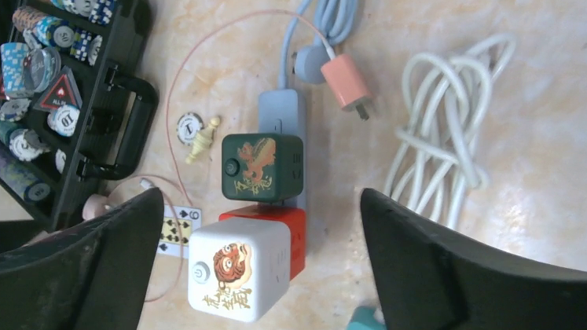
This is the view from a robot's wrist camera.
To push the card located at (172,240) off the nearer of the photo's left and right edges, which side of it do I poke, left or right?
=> Right.
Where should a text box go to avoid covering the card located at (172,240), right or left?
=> Right.
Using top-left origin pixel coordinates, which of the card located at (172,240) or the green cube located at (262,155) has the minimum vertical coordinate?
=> The green cube.
